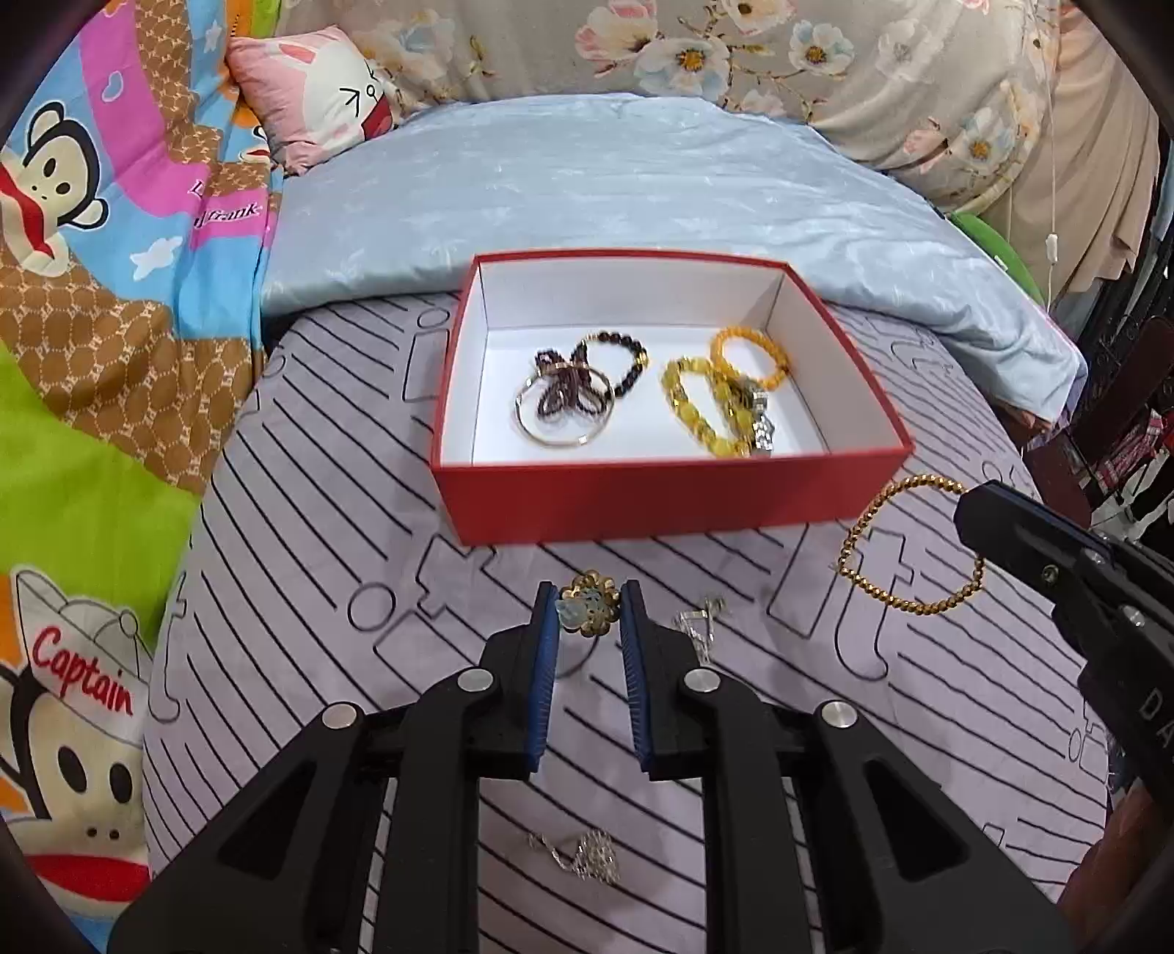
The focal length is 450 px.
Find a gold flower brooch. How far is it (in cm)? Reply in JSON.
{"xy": [587, 606], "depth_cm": 12.5}
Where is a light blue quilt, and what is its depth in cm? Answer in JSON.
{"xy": [624, 184], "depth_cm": 44.3}
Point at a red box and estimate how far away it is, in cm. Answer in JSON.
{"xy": [660, 500], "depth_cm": 19.5}
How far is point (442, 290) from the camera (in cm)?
34.1
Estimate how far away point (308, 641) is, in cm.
18.1
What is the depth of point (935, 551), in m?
0.22
